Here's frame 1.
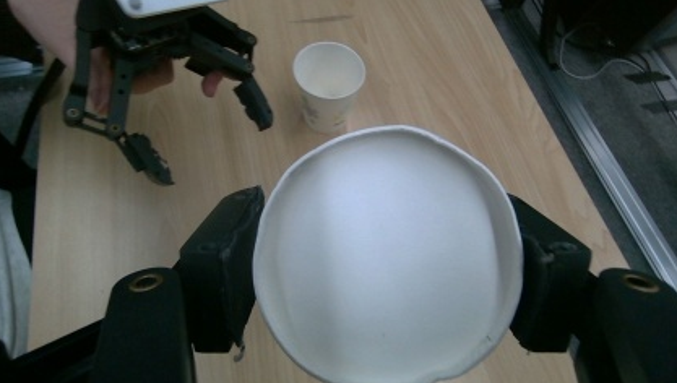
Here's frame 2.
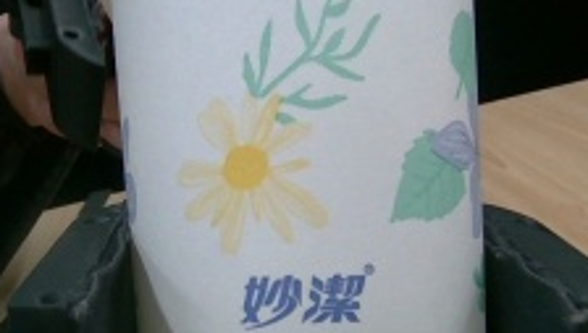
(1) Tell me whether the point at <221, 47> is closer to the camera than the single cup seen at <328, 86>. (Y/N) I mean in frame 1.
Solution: Y
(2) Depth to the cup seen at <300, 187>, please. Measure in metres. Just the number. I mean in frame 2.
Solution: 0.072
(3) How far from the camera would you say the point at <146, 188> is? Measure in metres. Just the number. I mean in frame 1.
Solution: 0.375
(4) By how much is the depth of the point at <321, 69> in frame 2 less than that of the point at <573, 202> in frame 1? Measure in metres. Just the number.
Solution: 0.331
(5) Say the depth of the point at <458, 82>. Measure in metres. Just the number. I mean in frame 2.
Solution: 0.080
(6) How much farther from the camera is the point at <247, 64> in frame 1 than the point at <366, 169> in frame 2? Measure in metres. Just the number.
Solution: 0.195
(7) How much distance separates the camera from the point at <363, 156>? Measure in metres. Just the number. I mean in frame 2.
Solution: 0.073
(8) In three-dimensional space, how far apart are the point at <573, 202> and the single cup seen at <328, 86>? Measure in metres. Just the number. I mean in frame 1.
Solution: 0.312
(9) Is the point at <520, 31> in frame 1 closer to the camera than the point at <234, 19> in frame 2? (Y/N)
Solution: N
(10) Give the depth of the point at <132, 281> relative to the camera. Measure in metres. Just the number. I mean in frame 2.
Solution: 0.082
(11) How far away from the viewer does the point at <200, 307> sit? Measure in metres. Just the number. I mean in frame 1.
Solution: 0.070
